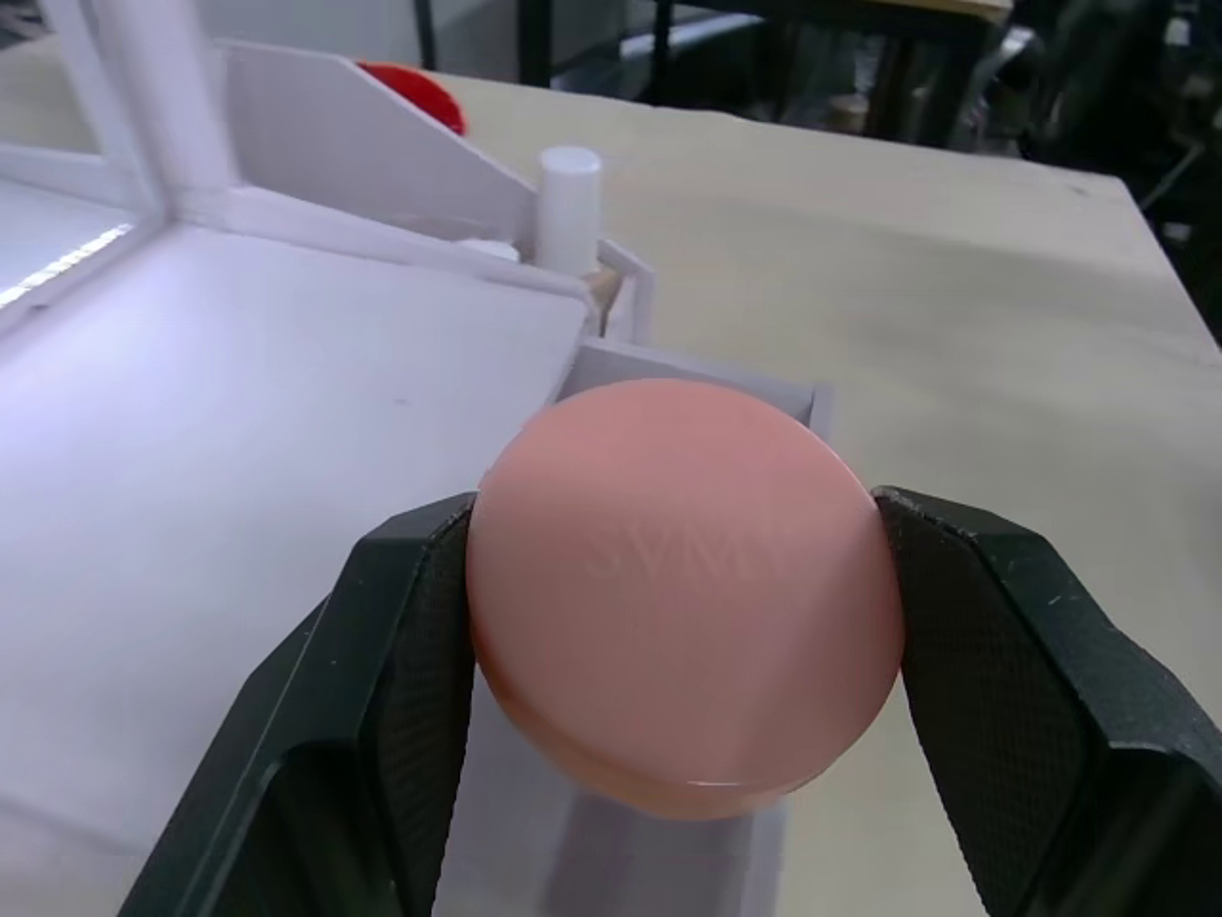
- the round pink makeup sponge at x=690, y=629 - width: 5.0 cm
